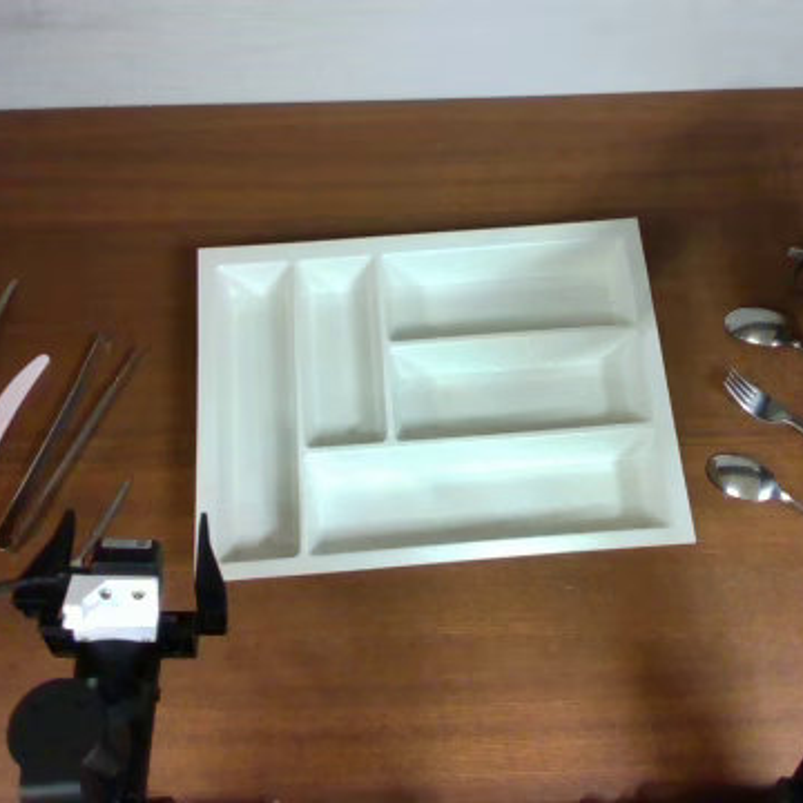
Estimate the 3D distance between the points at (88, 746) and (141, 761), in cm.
8.8
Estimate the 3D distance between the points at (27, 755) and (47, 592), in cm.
13.8
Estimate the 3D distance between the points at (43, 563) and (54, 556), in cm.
0.9
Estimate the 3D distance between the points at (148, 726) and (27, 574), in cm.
13.5
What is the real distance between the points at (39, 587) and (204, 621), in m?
0.12
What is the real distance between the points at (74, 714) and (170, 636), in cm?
12.2
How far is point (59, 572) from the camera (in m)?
0.75
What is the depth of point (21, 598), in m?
0.69
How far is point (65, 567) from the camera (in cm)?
75.3
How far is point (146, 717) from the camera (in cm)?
67.8
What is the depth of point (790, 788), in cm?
70.9
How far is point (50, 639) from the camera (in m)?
0.70
